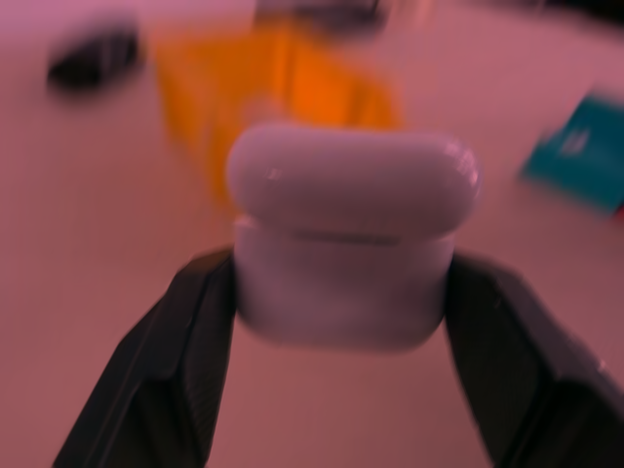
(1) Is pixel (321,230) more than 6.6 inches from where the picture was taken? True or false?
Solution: False.
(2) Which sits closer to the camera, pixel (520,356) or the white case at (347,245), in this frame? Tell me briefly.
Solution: Weighing pixel (520,356) against the white case at (347,245) for camera distance, the nearer is pixel (520,356).
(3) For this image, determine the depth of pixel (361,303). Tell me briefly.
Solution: Pixel (361,303) is at a depth of 3.3 inches.
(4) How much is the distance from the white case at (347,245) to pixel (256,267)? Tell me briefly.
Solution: The distance separating the white case at (347,245) and pixel (256,267) is roughly 0.8 inches.
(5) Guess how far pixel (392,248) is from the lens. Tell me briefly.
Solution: Relative to the camera, pixel (392,248) sits at a depth of 3.2 inches.
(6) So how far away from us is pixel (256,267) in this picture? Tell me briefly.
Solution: The z-distance from the camera to pixel (256,267) is 3.4 inches.
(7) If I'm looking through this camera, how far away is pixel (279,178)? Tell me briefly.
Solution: Seen from the camera, pixel (279,178) lies at a depth of 2.9 inches.
